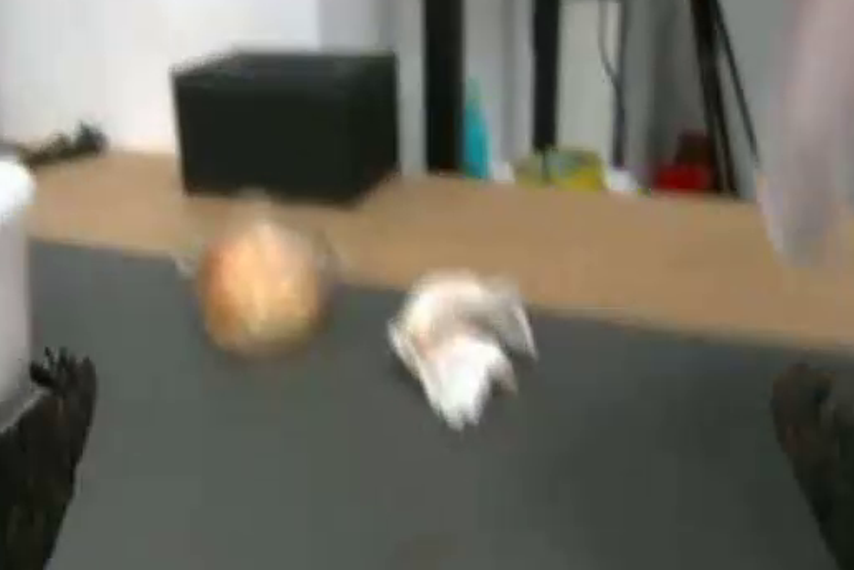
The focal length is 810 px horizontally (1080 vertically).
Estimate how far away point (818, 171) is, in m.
0.232
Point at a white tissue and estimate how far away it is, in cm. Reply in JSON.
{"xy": [456, 331], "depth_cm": 48.1}
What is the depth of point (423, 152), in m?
1.002
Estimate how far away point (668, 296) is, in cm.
57.9
